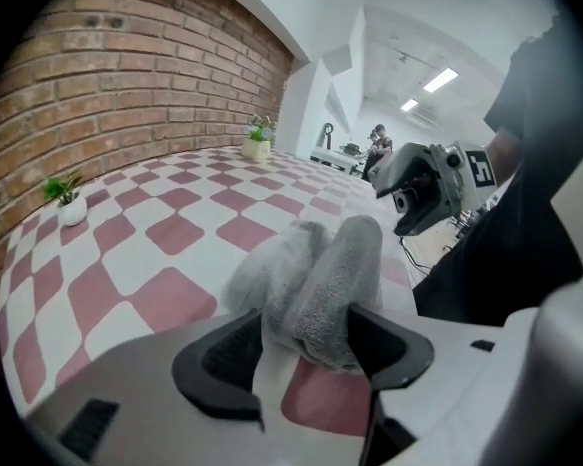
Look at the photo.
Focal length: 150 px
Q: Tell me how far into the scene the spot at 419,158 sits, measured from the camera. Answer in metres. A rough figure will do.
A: 0.13 metres
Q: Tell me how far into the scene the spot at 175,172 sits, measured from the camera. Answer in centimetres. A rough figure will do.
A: 35 centimetres
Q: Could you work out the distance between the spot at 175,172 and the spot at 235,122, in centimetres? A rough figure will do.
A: 54 centimetres
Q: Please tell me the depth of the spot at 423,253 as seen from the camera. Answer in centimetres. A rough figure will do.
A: 180 centimetres
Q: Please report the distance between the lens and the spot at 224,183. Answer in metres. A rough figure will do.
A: 0.35 metres
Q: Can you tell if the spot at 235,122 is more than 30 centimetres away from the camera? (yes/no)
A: Yes
